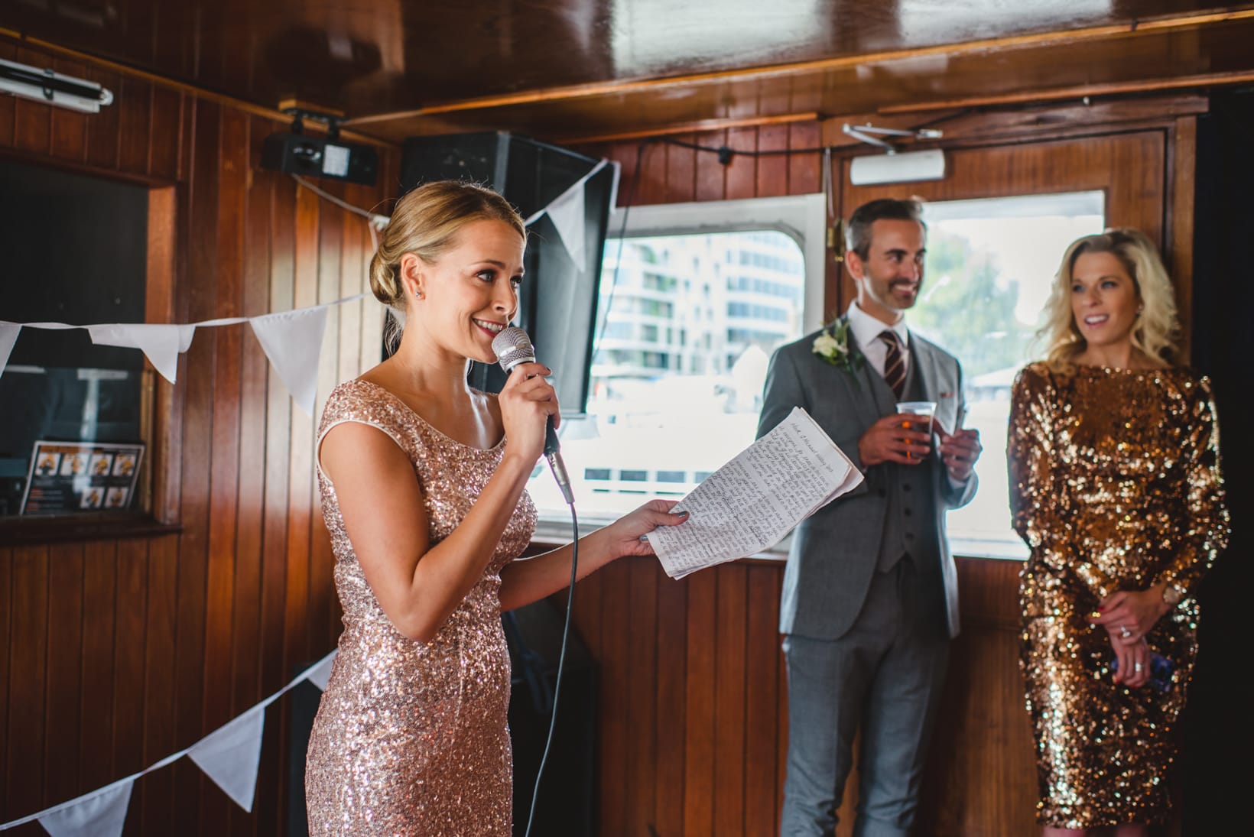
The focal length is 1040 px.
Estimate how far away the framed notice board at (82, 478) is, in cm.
294.3
